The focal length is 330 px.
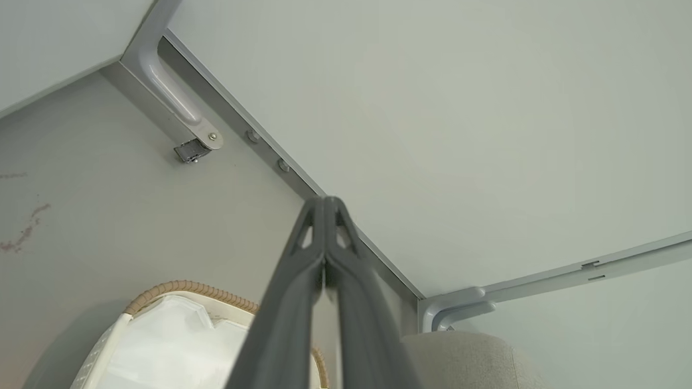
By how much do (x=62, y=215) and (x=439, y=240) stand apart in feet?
2.359

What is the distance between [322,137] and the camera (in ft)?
2.142

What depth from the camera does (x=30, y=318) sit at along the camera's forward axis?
32.7 cm

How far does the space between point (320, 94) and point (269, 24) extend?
0.145 metres

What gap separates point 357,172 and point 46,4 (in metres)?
0.547

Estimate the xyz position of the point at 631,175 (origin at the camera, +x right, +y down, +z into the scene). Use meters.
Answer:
(0.508, -0.033, 0.605)

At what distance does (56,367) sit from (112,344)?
0.164m

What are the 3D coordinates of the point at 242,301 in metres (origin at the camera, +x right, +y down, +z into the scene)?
(-0.128, 0.134, 0.394)

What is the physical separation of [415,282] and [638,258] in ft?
1.595

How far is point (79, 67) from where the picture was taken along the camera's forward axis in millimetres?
383

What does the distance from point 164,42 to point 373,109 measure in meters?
0.426

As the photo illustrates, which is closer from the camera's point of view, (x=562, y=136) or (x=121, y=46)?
(x=121, y=46)

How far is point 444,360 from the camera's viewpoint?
597mm

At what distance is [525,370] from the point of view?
564mm

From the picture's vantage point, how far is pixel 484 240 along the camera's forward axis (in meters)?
0.765

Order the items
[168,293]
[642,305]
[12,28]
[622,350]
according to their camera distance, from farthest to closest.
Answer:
[622,350] > [642,305] > [168,293] > [12,28]

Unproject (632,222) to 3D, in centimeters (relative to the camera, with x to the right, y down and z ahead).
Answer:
(56.7, 5.6, 67.4)

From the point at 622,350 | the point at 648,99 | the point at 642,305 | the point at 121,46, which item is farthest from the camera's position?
the point at 622,350

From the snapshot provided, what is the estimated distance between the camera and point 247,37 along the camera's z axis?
1.782 ft

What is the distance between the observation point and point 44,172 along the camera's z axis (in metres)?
0.388

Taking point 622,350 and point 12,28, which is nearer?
point 12,28

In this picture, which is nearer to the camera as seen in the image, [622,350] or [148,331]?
[148,331]

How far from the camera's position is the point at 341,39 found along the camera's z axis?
20.74 inches
